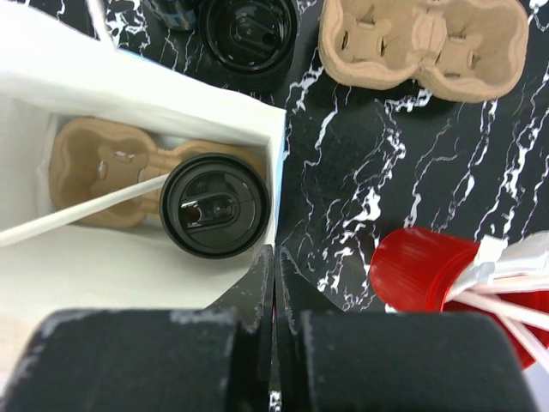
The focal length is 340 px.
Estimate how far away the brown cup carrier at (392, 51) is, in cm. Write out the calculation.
Actual span: about 21.7 cm
Endpoints: (319, 51), (526, 51)
Span in pixels = 526 - 319 = 207 px
Distance from the camera = focal length * actual span / span in pixels = 340 * 21.7 / 207 = 35.6 cm
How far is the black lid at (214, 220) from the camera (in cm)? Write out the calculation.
Actual span: about 8.2 cm
Endpoints: (214, 154), (214, 257)
Span in pixels = 257 - 154 = 103 px
Distance from the camera = focal length * actual span / span in pixels = 340 * 8.2 / 103 = 27.1 cm
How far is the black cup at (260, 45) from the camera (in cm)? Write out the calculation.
Actual span: about 8.2 cm
Endpoints: (205, 45), (293, 45)
Span in pixels = 293 - 205 = 88 px
Distance from the camera = focal length * actual span / span in pixels = 340 * 8.2 / 88 = 31.7 cm
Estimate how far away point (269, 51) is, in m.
0.325
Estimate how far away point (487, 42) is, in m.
0.369
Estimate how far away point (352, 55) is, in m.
0.366
